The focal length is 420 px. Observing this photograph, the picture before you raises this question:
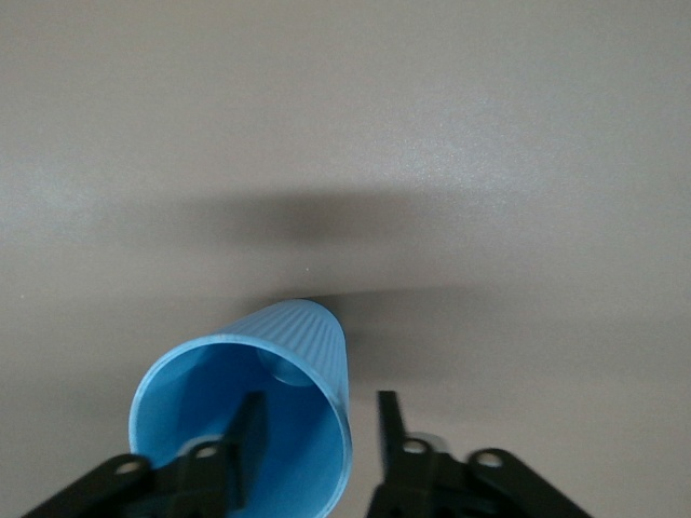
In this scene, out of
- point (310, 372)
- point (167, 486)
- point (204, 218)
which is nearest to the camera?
point (167, 486)

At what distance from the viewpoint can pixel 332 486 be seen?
0.155 metres

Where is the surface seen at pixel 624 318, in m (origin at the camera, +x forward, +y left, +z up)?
(0.234, -0.156, -0.033)

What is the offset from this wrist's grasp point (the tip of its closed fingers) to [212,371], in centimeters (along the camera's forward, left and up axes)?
(4.8, 5.8, 0.3)

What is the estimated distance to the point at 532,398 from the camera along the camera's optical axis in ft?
0.808

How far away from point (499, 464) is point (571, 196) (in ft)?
0.561

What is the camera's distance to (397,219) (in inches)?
9.36

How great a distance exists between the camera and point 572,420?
0.246 m

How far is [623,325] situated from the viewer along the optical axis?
0.769ft

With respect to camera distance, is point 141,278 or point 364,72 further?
point 141,278

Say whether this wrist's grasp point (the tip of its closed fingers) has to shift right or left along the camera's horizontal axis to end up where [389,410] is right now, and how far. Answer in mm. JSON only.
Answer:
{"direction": "right", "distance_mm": 25}

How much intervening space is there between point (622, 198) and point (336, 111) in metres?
0.162

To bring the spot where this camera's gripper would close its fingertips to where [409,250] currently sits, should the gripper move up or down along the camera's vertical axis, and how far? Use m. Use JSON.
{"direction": "up", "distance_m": 0.065}

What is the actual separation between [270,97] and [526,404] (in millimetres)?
233

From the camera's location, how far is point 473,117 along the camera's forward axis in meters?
0.225

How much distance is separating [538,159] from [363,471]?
215mm

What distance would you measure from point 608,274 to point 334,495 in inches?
7.36

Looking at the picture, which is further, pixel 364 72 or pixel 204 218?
pixel 204 218

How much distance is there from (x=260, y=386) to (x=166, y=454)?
85 millimetres

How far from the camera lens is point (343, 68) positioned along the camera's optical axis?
0.227 m

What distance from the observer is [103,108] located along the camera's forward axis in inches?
9.64

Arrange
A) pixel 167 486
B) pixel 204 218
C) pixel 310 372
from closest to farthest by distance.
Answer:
pixel 167 486, pixel 310 372, pixel 204 218

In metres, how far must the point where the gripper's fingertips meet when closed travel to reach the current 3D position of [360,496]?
0.142

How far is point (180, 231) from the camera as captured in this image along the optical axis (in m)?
0.252

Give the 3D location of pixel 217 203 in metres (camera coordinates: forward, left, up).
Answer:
(0.247, 0.077, 0.034)

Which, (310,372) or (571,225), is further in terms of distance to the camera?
(571,225)

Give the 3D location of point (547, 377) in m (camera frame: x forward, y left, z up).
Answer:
(0.243, -0.117, -0.068)
